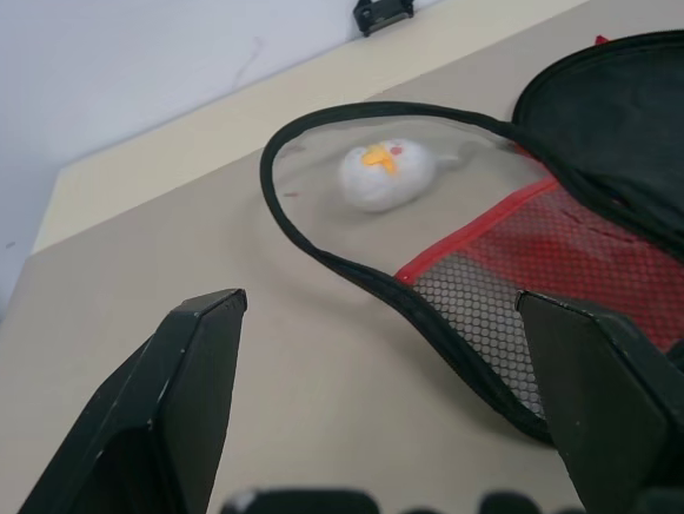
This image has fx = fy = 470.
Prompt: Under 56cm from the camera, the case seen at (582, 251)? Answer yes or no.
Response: yes

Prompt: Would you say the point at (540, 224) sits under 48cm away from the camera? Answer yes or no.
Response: yes

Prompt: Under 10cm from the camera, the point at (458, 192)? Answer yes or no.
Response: no

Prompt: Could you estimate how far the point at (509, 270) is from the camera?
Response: Approximately 23.4cm.

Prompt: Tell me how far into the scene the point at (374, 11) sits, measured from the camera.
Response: Maybe 61.5cm.

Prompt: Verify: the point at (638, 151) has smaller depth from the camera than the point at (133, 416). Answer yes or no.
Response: no

